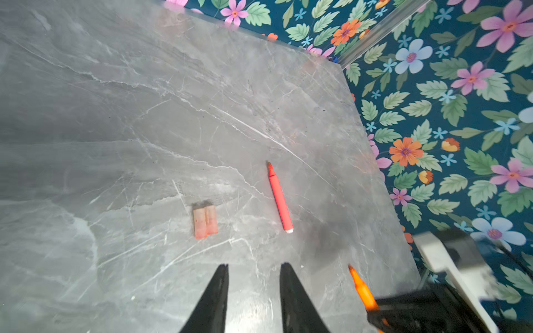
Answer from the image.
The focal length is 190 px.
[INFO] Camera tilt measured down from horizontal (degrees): 49 deg
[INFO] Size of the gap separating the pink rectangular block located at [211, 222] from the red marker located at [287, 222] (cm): 11.6 cm
